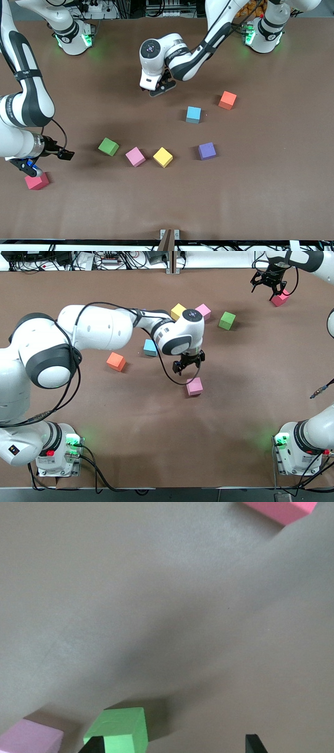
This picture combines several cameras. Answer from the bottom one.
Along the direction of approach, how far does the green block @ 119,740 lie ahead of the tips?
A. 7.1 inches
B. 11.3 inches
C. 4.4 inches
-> C. 4.4 inches
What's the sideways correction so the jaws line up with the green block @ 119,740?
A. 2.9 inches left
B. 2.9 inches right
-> A. 2.9 inches left
